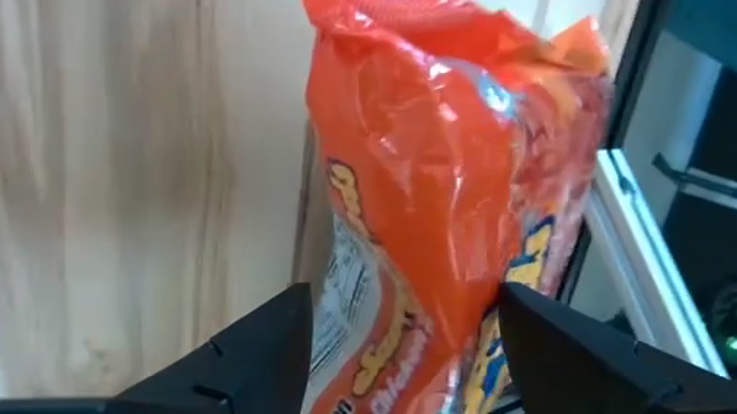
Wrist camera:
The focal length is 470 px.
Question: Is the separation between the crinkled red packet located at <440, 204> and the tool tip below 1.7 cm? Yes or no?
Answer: no

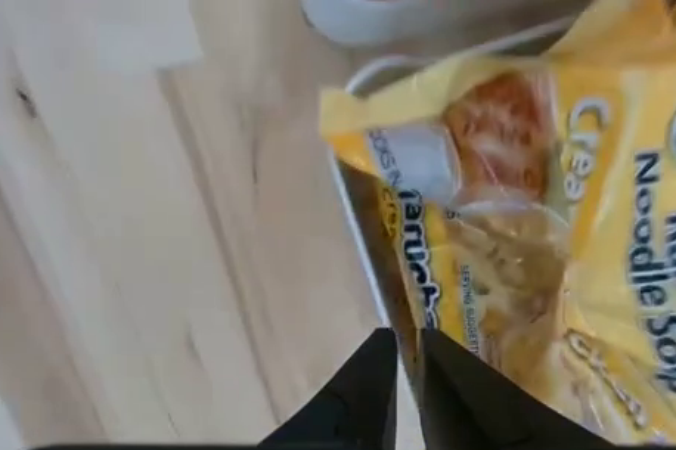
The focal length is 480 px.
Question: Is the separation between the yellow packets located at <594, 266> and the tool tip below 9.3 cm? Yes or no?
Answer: yes

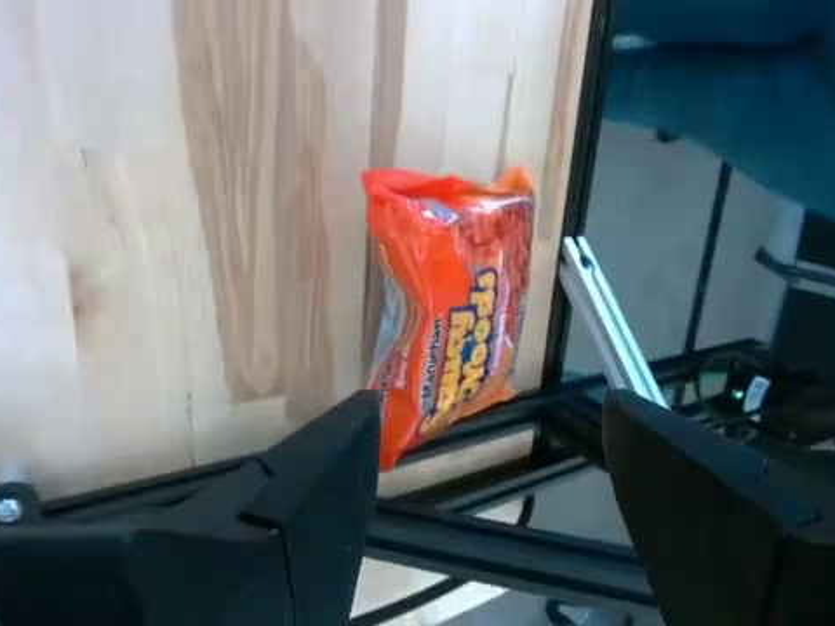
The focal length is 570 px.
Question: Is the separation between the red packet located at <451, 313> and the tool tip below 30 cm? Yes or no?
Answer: yes

